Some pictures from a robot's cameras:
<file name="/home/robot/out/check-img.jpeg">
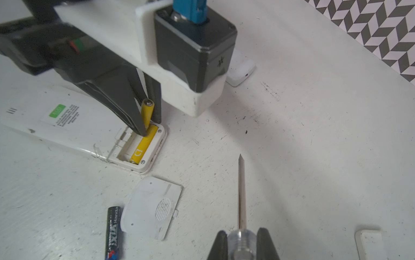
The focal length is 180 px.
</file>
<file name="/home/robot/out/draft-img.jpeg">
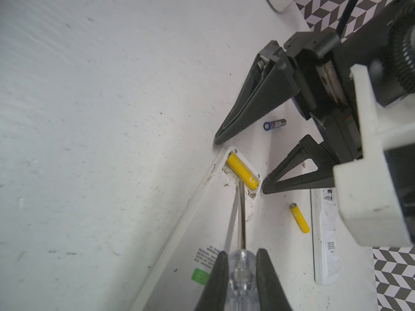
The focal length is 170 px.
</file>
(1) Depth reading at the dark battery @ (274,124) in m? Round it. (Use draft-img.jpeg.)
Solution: It's 0.22 m away.
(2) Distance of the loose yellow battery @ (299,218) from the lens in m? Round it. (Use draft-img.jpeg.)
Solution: Close to 0.20 m.
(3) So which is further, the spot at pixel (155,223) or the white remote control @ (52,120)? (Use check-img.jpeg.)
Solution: The white remote control @ (52,120) lies farther out.
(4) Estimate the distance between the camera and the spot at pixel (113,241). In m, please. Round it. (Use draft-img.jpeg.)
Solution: The spot at pixel (113,241) sits about 0.11 m away.
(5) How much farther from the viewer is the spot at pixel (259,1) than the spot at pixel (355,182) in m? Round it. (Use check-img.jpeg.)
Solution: I'd say 0.21 m.
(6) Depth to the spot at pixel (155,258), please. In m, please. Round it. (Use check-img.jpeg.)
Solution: Maybe 0.16 m.
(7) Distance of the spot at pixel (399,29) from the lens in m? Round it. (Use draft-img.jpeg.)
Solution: The spot at pixel (399,29) sits about 0.08 m away.
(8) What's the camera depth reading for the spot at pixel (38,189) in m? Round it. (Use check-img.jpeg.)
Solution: 0.19 m or so.
